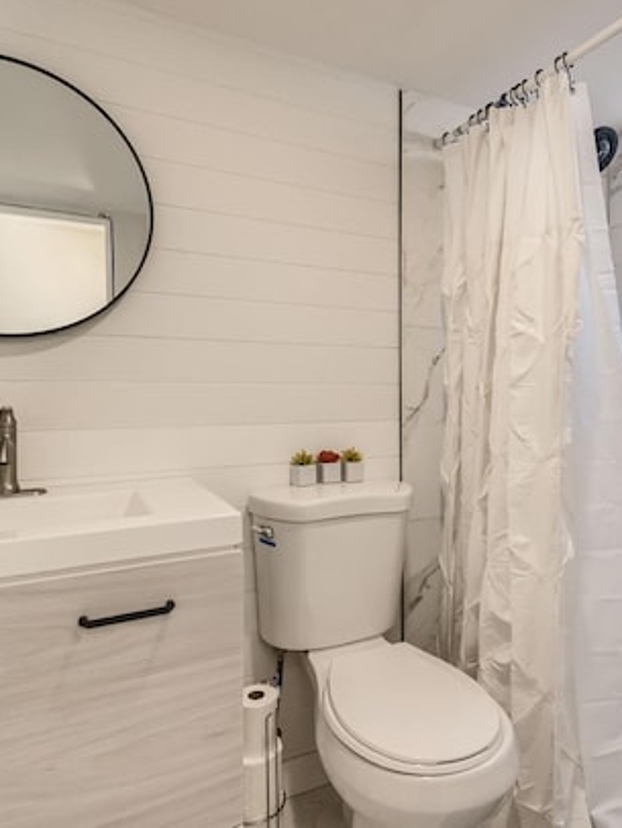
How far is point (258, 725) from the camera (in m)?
1.359
